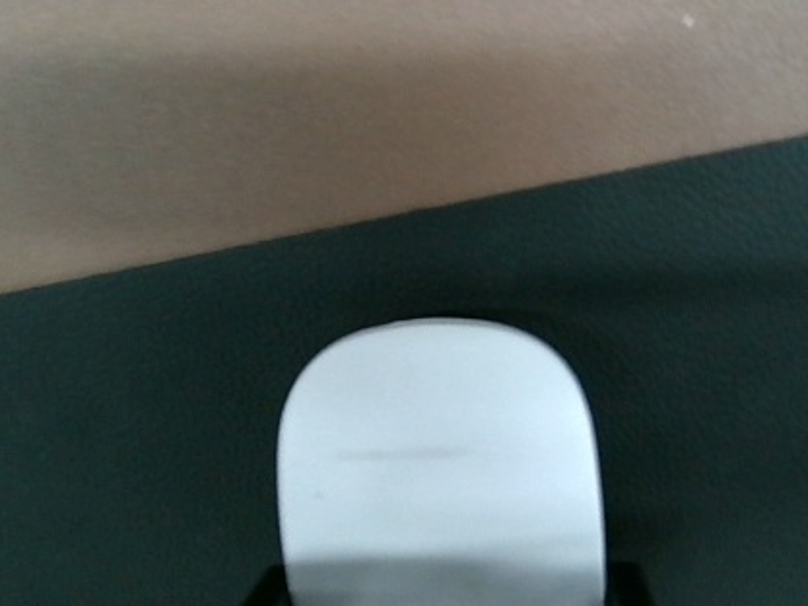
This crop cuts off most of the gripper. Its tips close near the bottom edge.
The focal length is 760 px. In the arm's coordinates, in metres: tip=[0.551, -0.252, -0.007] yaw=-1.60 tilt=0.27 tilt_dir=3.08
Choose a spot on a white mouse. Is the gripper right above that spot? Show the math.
White mouse: pixel (439, 515)
Spot straight below the gripper: (456, 595)
Error right in the image ≈ -0.001 m
Error up in the image ≈ 0.033 m
Image right, in the arm's axes = (cos(yaw), sin(yaw)) = (cos(-1.60), sin(-1.60)) = (-0.029, -1.000)
Image up, in the arm's axes = (-sin(yaw), cos(yaw)) = (1.000, -0.029)
Move = error right × image right + error up × image up = -0.001 × (-0.029, -1.000) + 0.033 × (1.000, -0.029) = (0.033, 0.000) m
Target = tip + move = (0.551, -0.252) + (0.033, 0.000) = (0.584, -0.252) m
Length of the move = √(0.033² + 0.000²) = 0.033 m
Lined up (within 0.02 m)? 0.033 ≥ 0.02, so no
